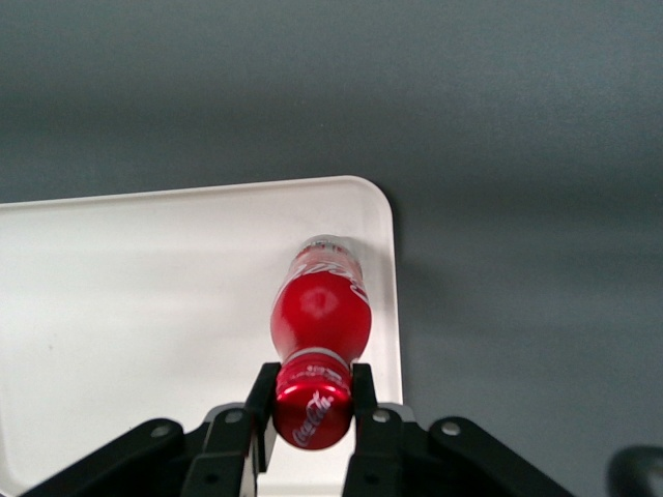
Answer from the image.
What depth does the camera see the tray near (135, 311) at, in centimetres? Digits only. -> 34.4
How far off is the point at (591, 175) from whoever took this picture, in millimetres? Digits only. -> 307
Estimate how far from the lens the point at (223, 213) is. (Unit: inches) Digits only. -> 13.0
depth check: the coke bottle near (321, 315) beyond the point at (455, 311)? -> No
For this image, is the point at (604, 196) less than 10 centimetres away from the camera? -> No
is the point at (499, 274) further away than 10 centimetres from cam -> Yes
